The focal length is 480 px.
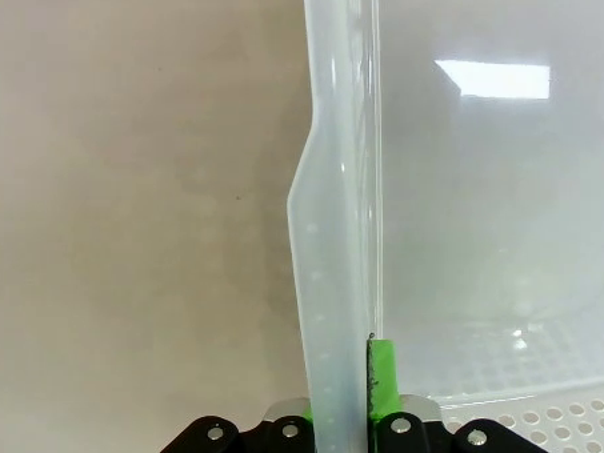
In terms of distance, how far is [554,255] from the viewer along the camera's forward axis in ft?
0.578

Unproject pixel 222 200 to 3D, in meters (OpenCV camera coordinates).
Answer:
(-0.029, -0.009, 0.175)

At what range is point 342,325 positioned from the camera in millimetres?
105

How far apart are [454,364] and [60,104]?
0.195 meters

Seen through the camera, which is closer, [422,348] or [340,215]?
[340,215]

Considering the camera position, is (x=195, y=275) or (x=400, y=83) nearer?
(x=400, y=83)

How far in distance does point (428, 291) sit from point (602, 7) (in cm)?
12.8

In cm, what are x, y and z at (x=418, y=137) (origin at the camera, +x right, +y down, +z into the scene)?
(3.9, -3.0, 16.0)

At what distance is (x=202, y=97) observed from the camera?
0.520 feet

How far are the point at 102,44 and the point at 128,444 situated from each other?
0.695ft

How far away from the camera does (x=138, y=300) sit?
0.199 meters

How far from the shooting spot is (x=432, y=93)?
154 millimetres

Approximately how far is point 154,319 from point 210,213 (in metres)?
0.060

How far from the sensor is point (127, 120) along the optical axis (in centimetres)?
16.4

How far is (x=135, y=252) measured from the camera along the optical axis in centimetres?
18.8

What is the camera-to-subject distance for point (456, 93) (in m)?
0.153

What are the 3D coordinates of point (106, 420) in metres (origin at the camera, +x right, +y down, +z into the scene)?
(-0.111, 0.107, 0.239)

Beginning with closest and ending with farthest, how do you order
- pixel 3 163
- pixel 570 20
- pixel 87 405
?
pixel 570 20
pixel 3 163
pixel 87 405

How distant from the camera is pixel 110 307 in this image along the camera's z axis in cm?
20.3

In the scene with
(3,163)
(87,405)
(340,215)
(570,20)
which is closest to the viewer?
(340,215)

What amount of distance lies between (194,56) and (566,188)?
14.4 centimetres

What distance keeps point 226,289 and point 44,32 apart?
123 mm

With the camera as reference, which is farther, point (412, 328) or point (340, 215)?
point (412, 328)
